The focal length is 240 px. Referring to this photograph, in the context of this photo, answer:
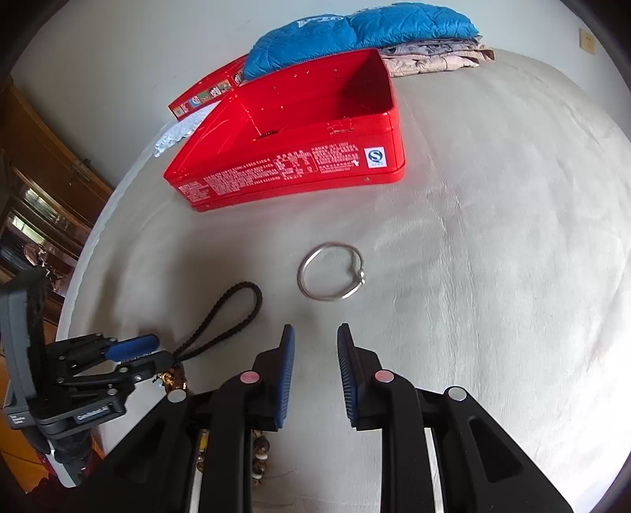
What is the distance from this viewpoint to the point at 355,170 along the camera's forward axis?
0.185 metres

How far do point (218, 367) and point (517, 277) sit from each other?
22.8 centimetres

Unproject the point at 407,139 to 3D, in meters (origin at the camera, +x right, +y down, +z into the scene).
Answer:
(0.094, -0.131, 0.209)

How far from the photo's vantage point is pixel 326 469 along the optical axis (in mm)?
112

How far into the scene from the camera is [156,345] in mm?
191

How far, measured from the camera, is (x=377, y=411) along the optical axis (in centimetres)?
6.6

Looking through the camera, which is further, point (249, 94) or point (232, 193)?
point (249, 94)

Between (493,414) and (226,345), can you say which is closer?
(493,414)

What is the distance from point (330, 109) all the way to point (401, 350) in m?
0.310

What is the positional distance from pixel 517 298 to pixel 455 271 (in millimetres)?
50

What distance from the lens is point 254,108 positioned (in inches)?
13.61

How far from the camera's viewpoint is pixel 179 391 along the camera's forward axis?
65 mm

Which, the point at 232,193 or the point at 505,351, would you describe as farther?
the point at 232,193

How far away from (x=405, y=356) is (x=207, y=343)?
0.487ft

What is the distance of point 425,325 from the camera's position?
13.4 centimetres

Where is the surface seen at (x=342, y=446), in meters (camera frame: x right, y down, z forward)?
(0.016, 0.106, 0.117)

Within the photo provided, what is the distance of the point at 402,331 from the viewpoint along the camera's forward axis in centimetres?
13.8

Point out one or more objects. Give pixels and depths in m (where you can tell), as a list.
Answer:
- bed (493, 236): 0.140 m
- silver bangle (331, 271)
- red tin (299, 130): 0.156 m
